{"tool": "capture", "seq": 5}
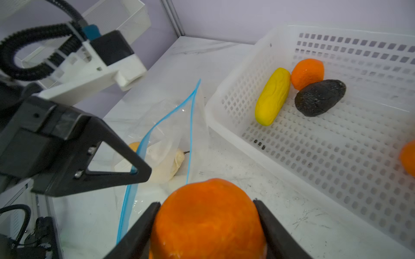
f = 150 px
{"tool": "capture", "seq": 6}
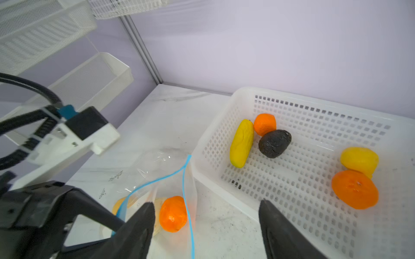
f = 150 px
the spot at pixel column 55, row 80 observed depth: 44 centimeters
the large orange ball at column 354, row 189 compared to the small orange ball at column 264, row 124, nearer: the large orange ball
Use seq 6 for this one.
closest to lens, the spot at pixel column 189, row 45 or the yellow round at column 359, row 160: the yellow round at column 359, row 160
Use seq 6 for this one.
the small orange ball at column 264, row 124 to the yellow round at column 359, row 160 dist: 18 centimeters
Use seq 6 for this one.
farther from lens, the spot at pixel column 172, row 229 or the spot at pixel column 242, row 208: the spot at pixel column 172, row 229
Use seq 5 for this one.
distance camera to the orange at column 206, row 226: 6 centimeters
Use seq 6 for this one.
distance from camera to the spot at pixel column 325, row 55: 33 centimeters
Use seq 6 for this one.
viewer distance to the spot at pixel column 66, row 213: 13 centimeters
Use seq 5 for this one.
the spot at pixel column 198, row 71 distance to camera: 49 centimeters
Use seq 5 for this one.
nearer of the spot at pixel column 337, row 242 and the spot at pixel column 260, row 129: the spot at pixel column 337, row 242
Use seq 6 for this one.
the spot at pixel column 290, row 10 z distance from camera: 31 centimeters
